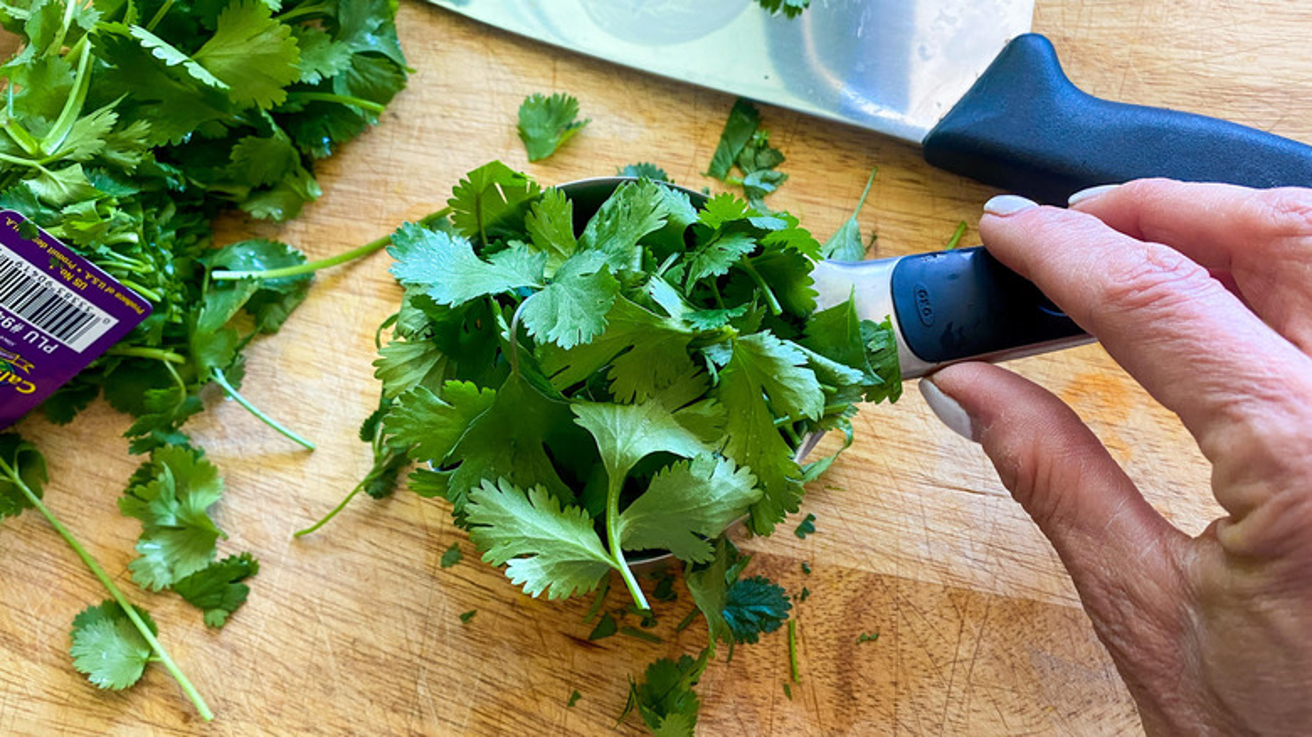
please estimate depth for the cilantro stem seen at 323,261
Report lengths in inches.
12.0in
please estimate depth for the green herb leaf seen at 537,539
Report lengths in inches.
8.9in
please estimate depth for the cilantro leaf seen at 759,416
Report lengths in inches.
8.8in
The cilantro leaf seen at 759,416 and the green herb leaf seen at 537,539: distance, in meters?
0.052m
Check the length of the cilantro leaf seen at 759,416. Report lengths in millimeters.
40mm
